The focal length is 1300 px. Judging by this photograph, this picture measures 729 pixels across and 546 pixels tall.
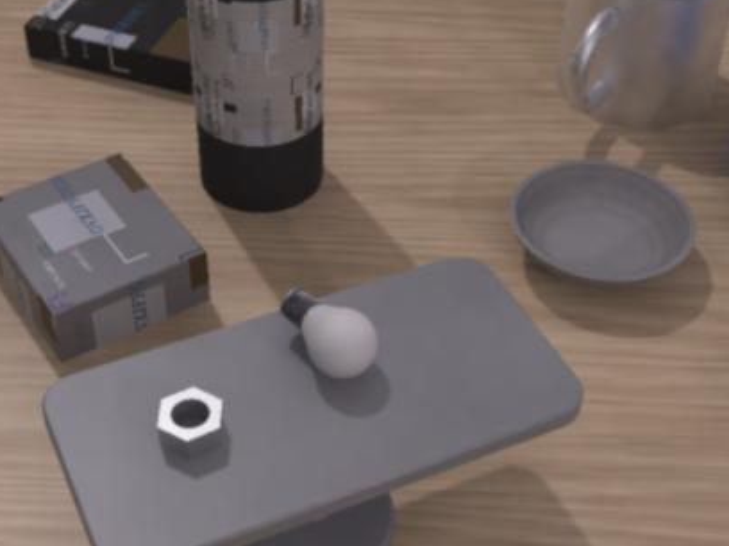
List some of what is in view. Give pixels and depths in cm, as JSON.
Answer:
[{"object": "bowl", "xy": [601, 223], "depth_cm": 60.7}, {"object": "nut", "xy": [184, 411], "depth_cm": 42.1}, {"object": "bulb", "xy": [331, 334], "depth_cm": 42.4}, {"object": "box", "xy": [122, 15], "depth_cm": 69.8}]

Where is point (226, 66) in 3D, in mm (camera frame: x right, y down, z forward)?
(-60, -89, 559)

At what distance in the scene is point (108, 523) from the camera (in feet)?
1.293

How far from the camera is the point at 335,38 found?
2.379 feet

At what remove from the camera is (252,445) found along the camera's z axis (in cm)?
41.7

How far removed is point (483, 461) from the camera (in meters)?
0.508

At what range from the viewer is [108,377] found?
17.21 inches

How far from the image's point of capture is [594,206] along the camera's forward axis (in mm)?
614

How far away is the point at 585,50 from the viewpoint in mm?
615

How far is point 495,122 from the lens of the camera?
2.201ft
